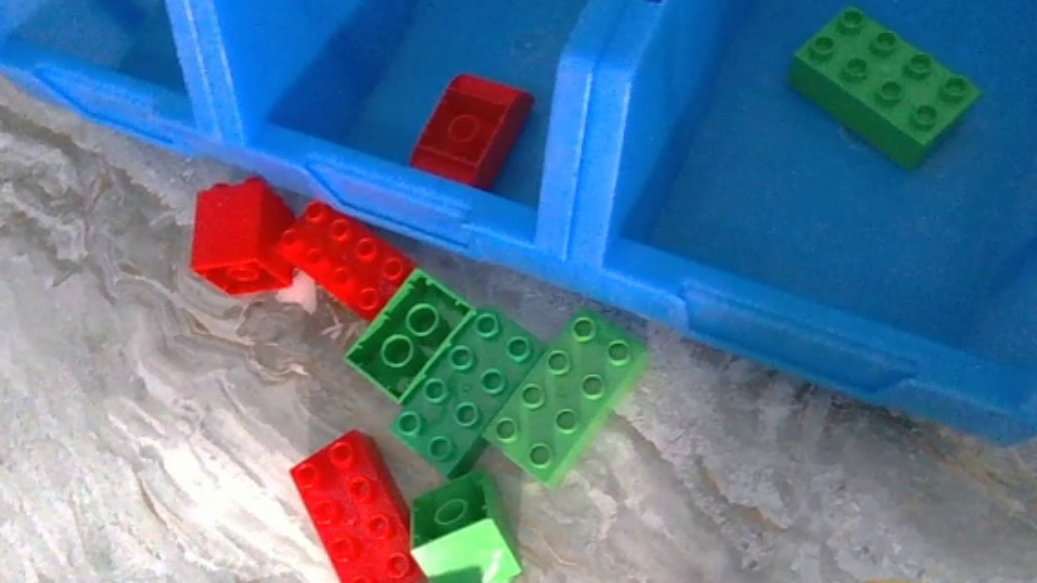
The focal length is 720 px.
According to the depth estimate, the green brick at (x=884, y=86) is 27.3cm from the camera.
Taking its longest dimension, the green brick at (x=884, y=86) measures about 6.4cm.
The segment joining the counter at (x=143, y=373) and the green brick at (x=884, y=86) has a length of 33.9cm.
